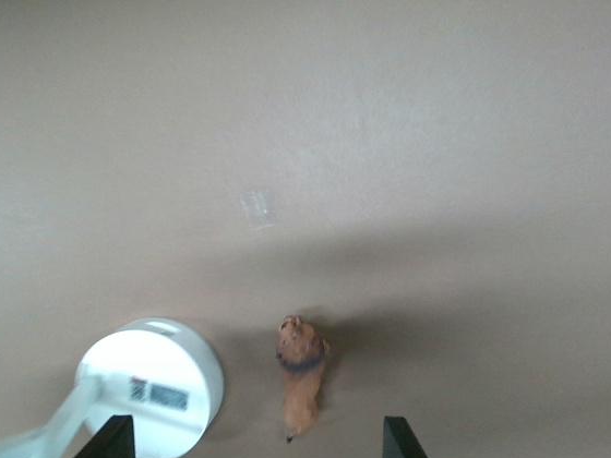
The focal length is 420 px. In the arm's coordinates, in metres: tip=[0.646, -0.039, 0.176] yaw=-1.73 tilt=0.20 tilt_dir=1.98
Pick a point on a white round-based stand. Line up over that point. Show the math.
White round-based stand: at (158, 387)
Spot straight below the gripper: (303, 321)
Gap right in the picture ≈ -0.124 m
Gap up in the picture ≈ -0.071 m
Picture right, in the arm's axes = (cos(yaw), sin(yaw)) = (cos(-1.73), sin(-1.73)) = (-0.159, -0.987)
Picture up, in the arm's axes = (-sin(yaw), cos(yaw)) = (0.987, -0.159)
Move = gap right × picture right + gap up × picture up = -0.124 × (-0.159, -0.987) + (-0.071) × (0.987, -0.159) = (-0.050, 0.134) m
Target = tip + move = (0.646, -0.039) + (-0.050, 0.134) = (0.596, 0.095) m
Distance to move = √((-0.050)² + 0.134²) = 0.143 m
Lined up before moving (within 0.02 m)? 0.143 ≥ 0.02, so no
